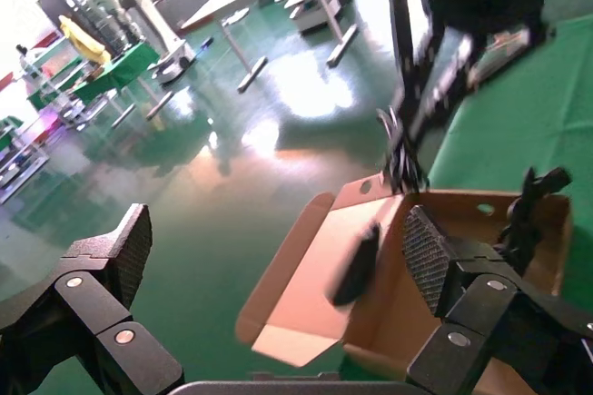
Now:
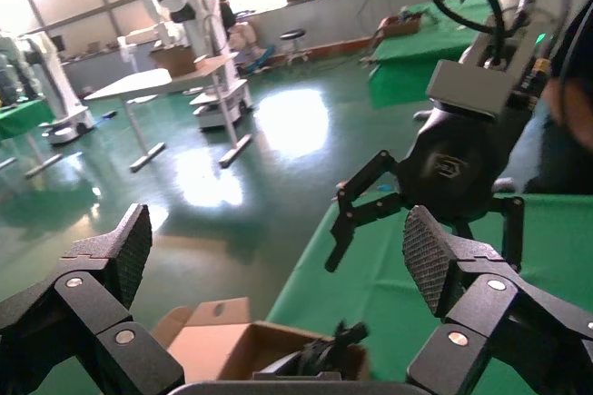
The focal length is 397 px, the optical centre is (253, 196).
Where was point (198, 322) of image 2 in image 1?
[345, 203]
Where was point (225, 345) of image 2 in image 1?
[381, 219]
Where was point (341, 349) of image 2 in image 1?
[534, 201]
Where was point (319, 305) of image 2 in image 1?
[487, 165]
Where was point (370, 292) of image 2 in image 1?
[559, 140]
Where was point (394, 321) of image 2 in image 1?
out of view
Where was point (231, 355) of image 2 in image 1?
[390, 227]
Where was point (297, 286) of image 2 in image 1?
[454, 150]
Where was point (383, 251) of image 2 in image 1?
[570, 90]
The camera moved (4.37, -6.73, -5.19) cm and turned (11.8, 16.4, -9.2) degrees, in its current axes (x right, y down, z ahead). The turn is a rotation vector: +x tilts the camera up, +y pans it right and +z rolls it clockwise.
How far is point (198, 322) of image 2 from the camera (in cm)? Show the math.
Same point in image 1: (345, 203)
Lens distortion: small
Corrected for the turn = (345, 203) rotated by (-11.8, -16.4, 9.2) degrees = (222, 291)
Disparity in y = 291 - 322 = -31 px
Pixels from centre = 291 - 196 = 95 px
Depth = (focal length × move down - pixels from centre × move ahead) / disparity = (397 × (-6.73) - 95 × (-5.19)) / (-31) = (-2671.81 - (-493.05)) / (-31) = -2178.76 / (-31) = 70.3 cm
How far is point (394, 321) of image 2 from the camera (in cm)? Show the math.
Same point in image 1: out of view, so can't triangulate
Estimated depth ≈ 60.8 cm
